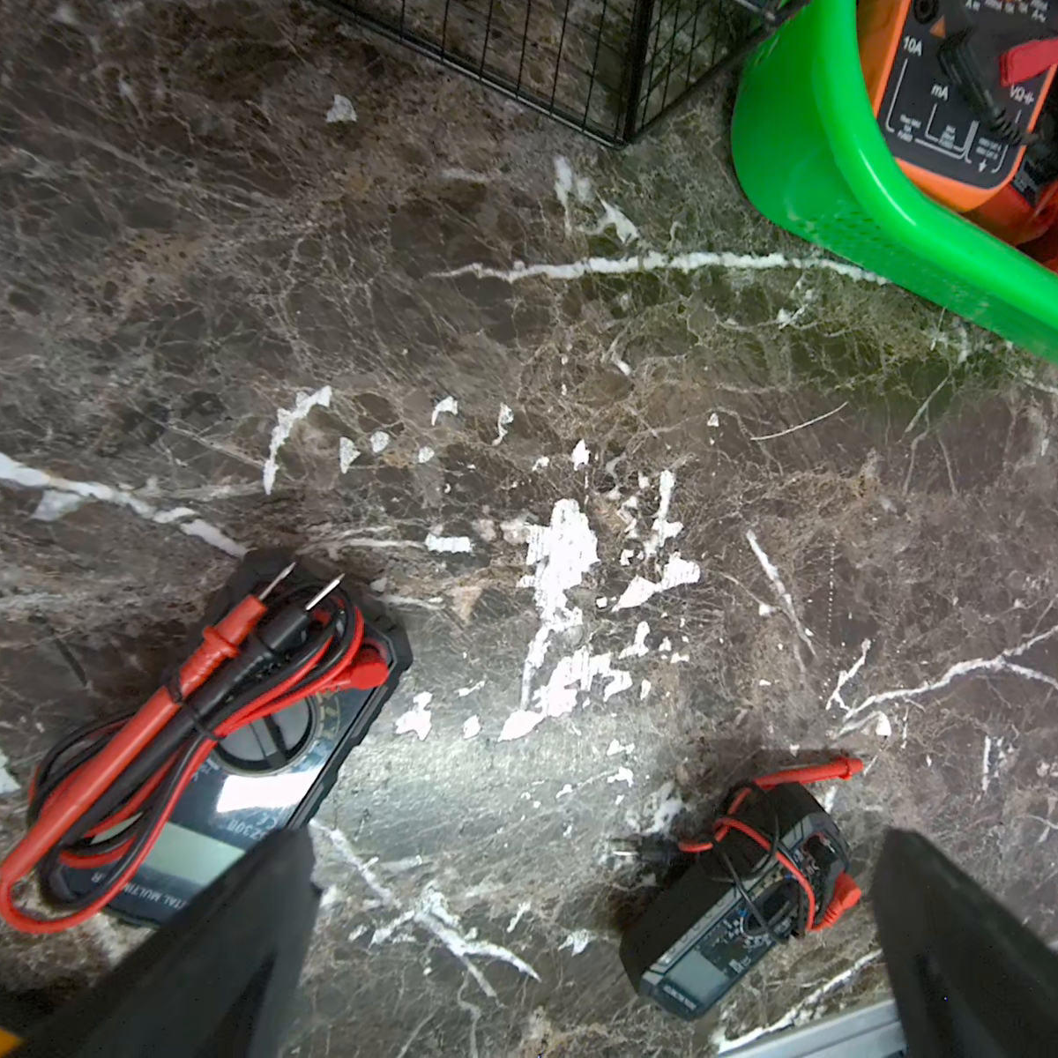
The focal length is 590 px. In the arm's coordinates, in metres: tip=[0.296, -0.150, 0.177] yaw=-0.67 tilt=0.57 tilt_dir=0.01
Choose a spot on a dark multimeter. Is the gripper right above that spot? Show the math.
Dark multimeter: at (257, 787)
Going straight down, the gripper lands at: (412, 615)
Error right in the picture ≈ -0.057 m
Error up in the picture ≈ -0.043 m
Picture right, in the arm's axes = (cos(yaw), sin(yaw)) = (cos(-0.67), sin(-0.67)) = (0.784, -0.621)
Picture up, in the arm's axes = (-sin(yaw), cos(yaw)) = (0.621, 0.784)
Move = error right · picture right + error up · picture up = -0.057 · (0.784, -0.621) + (-0.043) · (0.621, 0.784) = (-0.071, 0.002) m
Goal = tip + move = (0.296, -0.150) + (-0.071, 0.002) = (0.225, -0.148) m
Distance to move = √((-0.071)² + 0.002²) = 0.071 m
Lined up (within 0.02 m)? 0.071 ≥ 0.02, so no
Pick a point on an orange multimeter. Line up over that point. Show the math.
Orange multimeter: at (957, 60)
Going straight down, the gripper lands at: (412, 615)
Error right in the picture ≈ 0.167 m
Error up in the picture ≈ 0.185 m
Picture right, in the arm's axes = (cos(yaw), sin(yaw)) = (cos(-0.67), sin(-0.67)) = (0.784, -0.621)
Picture up, in the arm's axes = (-sin(yaw), cos(yaw)) = (0.621, 0.784)
Move = error right · picture right + error up · picture up = 0.167 · (0.784, -0.621) + 0.185 · (0.621, 0.784) = (0.246, 0.041) m
Goal = tip + move = (0.296, -0.150) + (0.246, 0.041) = (0.542, -0.109) m
Distance to move = √(0.246² + 0.041²) = 0.249 m
Lined up already (within 0.02 m)? 0.249 ≥ 0.02, so no
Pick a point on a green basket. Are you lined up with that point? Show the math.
Green basket: at (821, 178)
Going straight down, the gripper lands at: (412, 615)
Error right in the picture ≈ 0.143 m
Error up in the picture ≈ 0.158 m
Picture right, in the arm's axes = (cos(yaw), sin(yaw)) = (cos(-0.67), sin(-0.67)) = (0.784, -0.621)
Picture up, in the arm's axes = (-sin(yaw), cos(yaw)) = (0.621, 0.784)
Move = error right · picture right + error up · picture up = 0.143 · (0.784, -0.621) + 0.158 · (0.621, 0.784) = (0.210, 0.035) m
Goal = tip + move = (0.296, -0.150) + (0.210, 0.035) = (0.506, -0.115) m
Distance to move = √(0.210² + 0.035²) = 0.213 m
Lined up (within 0.02 m)? 0.213 ≥ 0.02, so no
